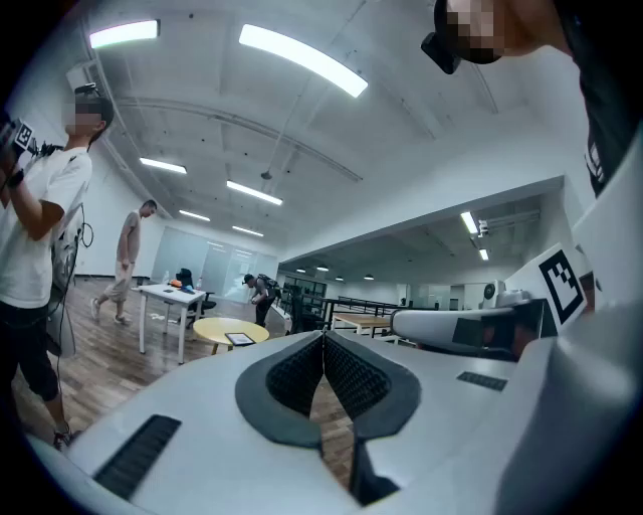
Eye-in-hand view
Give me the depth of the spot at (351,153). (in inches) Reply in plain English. From where the picture was taken, the spot at (351,153) is about 95.1 inches away.
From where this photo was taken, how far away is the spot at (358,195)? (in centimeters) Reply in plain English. The spot at (358,195) lies at roughly 285.2 centimeters from the camera.
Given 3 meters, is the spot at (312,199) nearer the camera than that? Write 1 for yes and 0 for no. 0
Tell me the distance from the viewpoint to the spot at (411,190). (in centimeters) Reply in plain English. From where the picture was taken, the spot at (411,190) is about 179.1 centimeters away.
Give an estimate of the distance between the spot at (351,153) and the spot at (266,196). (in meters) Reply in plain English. The spot at (266,196) lies at a distance from the spot at (351,153) of about 1.913 meters.
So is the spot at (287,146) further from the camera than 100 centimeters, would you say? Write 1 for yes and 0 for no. 1
